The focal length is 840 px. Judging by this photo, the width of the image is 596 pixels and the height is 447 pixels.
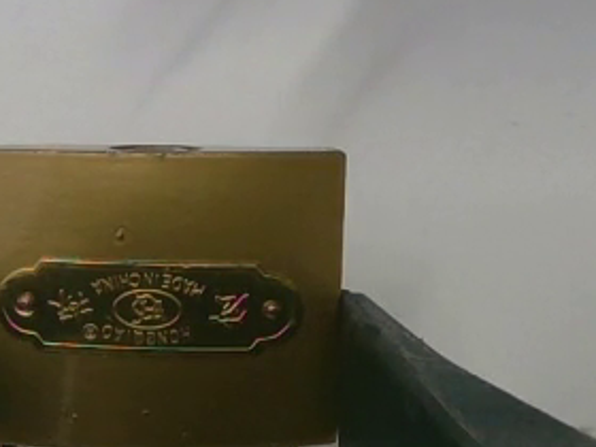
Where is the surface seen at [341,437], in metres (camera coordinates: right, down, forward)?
(0.006, 0.034, 0.136)

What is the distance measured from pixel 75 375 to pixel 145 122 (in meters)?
0.128

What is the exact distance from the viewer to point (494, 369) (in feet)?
0.695

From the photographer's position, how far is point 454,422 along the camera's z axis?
9.2 centimetres

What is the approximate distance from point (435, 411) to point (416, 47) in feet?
0.620

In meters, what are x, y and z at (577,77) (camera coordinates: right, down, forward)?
(0.082, -0.043, 0.261)

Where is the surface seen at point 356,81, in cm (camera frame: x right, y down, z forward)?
(1.7, -4.3, 25.9)

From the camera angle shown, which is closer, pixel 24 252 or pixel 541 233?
pixel 24 252

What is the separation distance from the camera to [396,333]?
123 millimetres

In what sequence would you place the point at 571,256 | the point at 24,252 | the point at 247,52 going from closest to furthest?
the point at 24,252 → the point at 571,256 → the point at 247,52

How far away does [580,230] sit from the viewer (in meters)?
0.233

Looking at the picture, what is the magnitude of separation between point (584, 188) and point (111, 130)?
0.134 metres

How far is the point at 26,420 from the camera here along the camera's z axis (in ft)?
0.443

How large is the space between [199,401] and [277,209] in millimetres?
34

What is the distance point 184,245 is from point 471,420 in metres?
0.058

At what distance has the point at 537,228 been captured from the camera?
233 mm

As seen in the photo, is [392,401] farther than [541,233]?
No

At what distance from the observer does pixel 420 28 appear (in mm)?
270

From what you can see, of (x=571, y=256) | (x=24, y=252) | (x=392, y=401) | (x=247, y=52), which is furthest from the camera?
(x=247, y=52)

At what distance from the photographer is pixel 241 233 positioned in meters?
0.136

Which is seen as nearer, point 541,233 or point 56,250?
point 56,250

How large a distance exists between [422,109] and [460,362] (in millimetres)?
79

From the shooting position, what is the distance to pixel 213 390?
138mm
